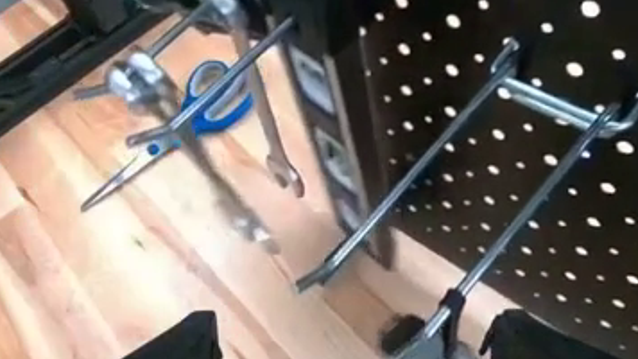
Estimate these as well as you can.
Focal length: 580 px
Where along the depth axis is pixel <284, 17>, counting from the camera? It's 26.6 cm away.
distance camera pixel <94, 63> It's about 61.1 cm away.
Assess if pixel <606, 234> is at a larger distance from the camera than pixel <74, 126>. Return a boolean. false
